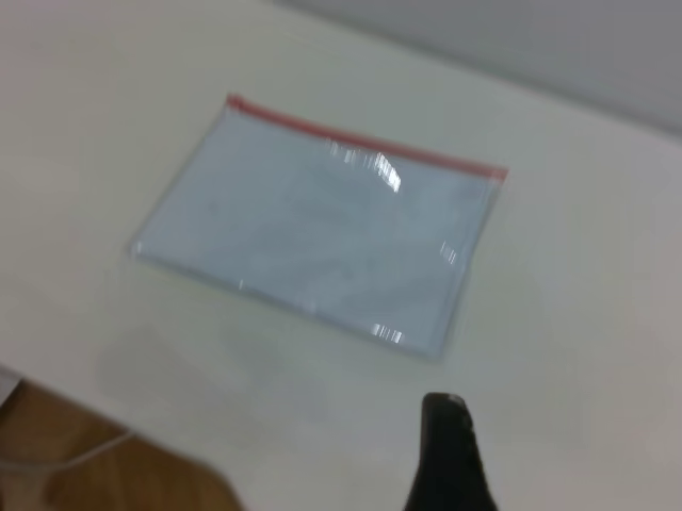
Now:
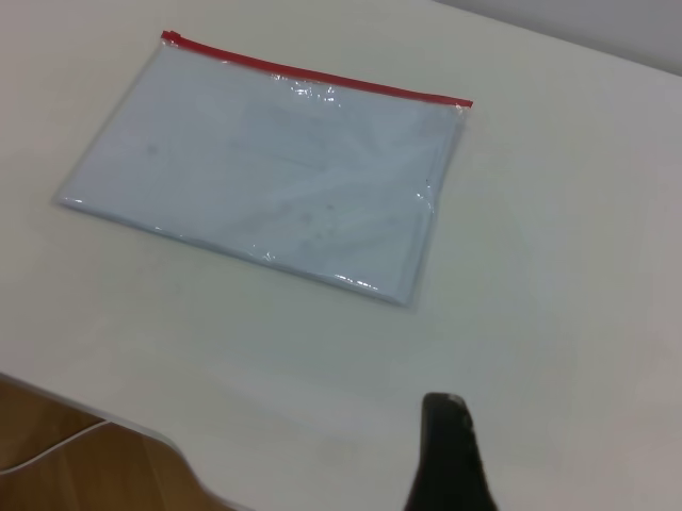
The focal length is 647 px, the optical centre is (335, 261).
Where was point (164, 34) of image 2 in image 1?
[229, 99]
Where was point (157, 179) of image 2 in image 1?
[219, 233]
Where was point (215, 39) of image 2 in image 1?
[276, 104]
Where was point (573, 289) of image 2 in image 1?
[590, 355]
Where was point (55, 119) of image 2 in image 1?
[133, 174]
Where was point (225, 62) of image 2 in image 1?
[282, 127]
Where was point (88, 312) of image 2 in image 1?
[155, 352]
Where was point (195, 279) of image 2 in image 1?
[248, 327]
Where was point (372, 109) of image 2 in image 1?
[414, 174]
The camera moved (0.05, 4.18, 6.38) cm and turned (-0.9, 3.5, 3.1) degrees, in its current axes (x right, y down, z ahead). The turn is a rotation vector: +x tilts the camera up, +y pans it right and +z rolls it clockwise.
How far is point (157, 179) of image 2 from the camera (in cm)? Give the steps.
Match in image 1: (219, 233)
Lens distortion: small
Corrected for the turn = (219, 233) rotated by (0.9, -3.5, -3.1) degrees = (176, 230)
Shift in y = 230 − 179 = 51 px
Pixels from centre = 230 − 261 = -31 px
Depth = (focal length × move down − pixels from centre × move ahead) ÷ shift = (647 × 4.18 − (-31) × 6.38) ÷ 51 = (2704.46 − (-197.78)) ÷ 51 = 2902.24 ÷ 51 = 56.9 cm
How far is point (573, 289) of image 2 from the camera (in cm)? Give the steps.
Match in image 1: (590, 355)
Lens distortion: small
Corrected for the turn = (590, 355) rotated by (0.9, -3.5, -3.1) degrees = (549, 330)
Shift in y = 330 − 289 = 41 px
Pixels from centre = 330 − 261 = 69 px
Depth = (focal length × move down − pixels from centre × move ahead) ÷ shift = (647 × 4.18 − 69 × 6.38) ÷ 41 = (2704.46 − 440.22) ÷ 41 = 2264.24 ÷ 41 = 55.2 cm
